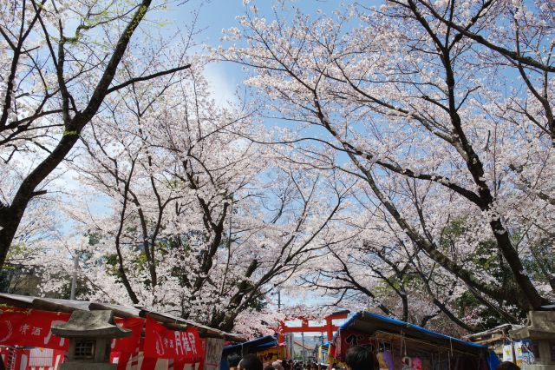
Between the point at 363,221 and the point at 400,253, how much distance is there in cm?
199

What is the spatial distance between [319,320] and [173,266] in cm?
861

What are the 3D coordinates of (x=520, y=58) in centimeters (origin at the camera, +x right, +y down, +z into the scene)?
(316, -164, 598)

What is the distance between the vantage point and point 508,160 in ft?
36.2

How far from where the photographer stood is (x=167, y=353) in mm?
7402

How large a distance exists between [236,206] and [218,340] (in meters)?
5.58

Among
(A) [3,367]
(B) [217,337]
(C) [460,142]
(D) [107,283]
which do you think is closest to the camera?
(A) [3,367]

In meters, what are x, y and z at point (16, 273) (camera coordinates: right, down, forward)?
(-17.80, 6.01, 31.39)

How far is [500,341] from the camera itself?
11133mm

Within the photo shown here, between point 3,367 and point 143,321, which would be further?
point 143,321

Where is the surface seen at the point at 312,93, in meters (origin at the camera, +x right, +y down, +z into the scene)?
(0.73, -1.91, 9.59)

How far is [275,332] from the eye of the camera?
862 inches

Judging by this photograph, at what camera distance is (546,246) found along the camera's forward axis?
18094 millimetres

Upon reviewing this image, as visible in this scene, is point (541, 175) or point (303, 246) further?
point (303, 246)

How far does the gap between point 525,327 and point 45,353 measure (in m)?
9.93

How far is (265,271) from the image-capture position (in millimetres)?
17531

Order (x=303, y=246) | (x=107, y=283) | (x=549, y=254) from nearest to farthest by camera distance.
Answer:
1. (x=303, y=246)
2. (x=107, y=283)
3. (x=549, y=254)

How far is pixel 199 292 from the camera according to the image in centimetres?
1352

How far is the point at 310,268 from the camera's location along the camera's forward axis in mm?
18953

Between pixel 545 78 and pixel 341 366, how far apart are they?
831cm

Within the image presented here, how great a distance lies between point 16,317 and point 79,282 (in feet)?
77.3

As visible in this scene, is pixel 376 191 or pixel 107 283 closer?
pixel 376 191

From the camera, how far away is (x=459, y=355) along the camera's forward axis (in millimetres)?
10461
